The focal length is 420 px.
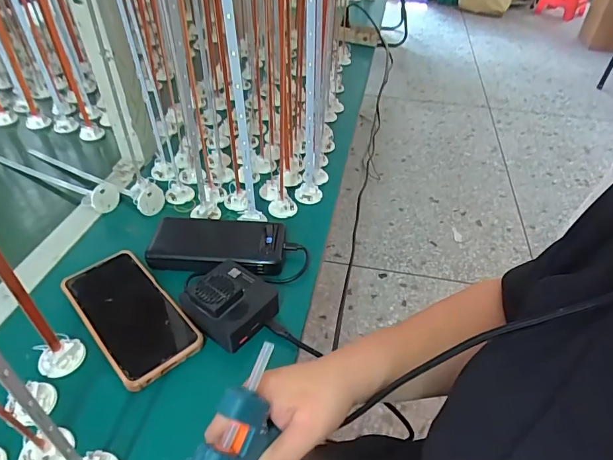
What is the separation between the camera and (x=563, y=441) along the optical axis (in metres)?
0.182

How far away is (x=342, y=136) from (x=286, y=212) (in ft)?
0.778

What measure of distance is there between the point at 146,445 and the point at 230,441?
4.27 inches

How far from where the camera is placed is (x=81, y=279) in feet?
1.507

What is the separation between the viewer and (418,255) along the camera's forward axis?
1.527m

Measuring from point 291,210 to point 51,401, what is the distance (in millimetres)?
331

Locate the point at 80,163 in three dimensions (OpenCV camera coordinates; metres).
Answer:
(-0.394, -0.116, 0.747)

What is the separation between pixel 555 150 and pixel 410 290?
1.292 m

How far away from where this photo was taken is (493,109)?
242.3cm

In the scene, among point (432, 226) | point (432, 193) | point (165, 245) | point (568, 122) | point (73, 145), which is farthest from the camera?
point (568, 122)

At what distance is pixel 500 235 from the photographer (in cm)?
161.5

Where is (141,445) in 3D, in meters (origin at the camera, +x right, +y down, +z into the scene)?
(-0.136, 0.177, 0.351)

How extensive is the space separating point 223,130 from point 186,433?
0.493 m

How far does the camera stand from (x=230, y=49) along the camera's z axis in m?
0.399

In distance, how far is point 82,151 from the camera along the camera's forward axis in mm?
736

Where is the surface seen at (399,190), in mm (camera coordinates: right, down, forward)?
(406, -171, 1814)

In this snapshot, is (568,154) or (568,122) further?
(568,122)

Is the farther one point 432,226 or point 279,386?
point 432,226

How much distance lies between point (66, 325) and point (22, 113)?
1.744 feet

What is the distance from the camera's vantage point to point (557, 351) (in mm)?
208

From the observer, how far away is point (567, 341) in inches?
8.19

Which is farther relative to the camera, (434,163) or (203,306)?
(434,163)

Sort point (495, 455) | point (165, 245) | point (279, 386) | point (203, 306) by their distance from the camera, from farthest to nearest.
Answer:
point (165, 245) → point (203, 306) → point (279, 386) → point (495, 455)
